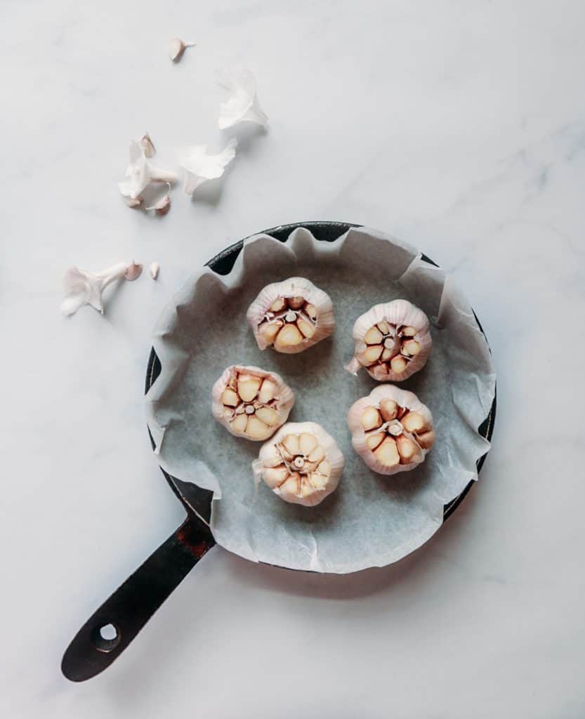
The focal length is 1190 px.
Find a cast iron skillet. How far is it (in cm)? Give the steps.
Pixel: (191, 531)
Edge pixels: (86, 679), (356, 226)
Apparent size = √((356 − 86)² + (679 − 226)²) = 527 px
Physical size ≈ 34.0 cm
Depth = focal length × physical size ÷ apparent size = 1190 × 34.0 ÷ 527 = 76.8 cm
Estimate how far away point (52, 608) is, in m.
0.827
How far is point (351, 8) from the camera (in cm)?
80.3
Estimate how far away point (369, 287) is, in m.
0.787
